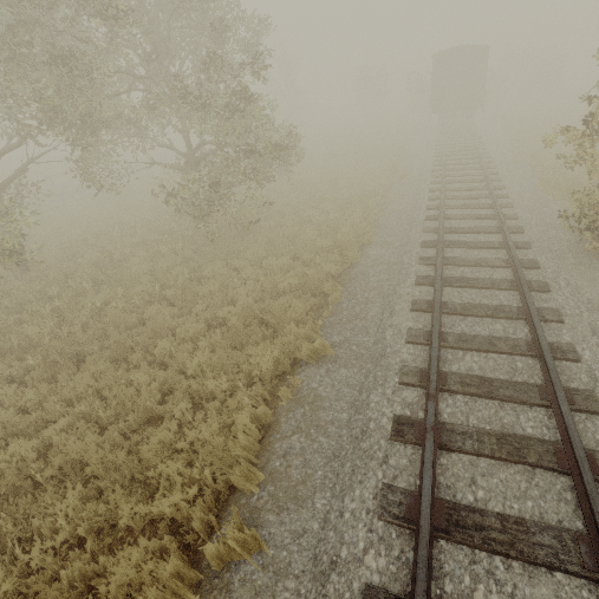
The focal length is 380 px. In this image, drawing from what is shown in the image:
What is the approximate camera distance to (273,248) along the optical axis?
37.7ft

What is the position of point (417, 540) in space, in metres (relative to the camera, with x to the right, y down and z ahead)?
(1.16, 2.38, 3.97)

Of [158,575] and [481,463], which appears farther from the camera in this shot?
[481,463]

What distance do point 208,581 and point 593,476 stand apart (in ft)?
14.0

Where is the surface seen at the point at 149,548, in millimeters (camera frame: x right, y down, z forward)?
(-1767, 2899, 4542)

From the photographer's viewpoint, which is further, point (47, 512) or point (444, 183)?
point (444, 183)

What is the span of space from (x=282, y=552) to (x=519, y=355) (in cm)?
449

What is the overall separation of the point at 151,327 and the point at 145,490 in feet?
12.6

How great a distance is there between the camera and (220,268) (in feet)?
35.2

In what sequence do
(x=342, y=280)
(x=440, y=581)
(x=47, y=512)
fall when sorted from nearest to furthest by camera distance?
(x=440, y=581), (x=47, y=512), (x=342, y=280)

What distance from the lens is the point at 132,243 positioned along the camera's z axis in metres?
13.8

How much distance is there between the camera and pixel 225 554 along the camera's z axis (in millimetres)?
4213

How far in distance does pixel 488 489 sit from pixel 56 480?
577 centimetres

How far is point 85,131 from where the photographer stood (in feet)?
35.4

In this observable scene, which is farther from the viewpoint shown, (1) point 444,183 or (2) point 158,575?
(1) point 444,183

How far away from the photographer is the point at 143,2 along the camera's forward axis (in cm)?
1134

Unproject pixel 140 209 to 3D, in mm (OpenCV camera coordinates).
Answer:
(-7972, -4509, 18242)

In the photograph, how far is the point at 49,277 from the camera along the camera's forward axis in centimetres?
1163

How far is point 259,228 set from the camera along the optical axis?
13.8 meters

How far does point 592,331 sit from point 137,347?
894cm

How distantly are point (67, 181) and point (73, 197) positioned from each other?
866 centimetres

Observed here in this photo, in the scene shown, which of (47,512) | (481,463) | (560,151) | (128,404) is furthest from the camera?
(560,151)

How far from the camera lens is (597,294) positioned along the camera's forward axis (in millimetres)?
7598
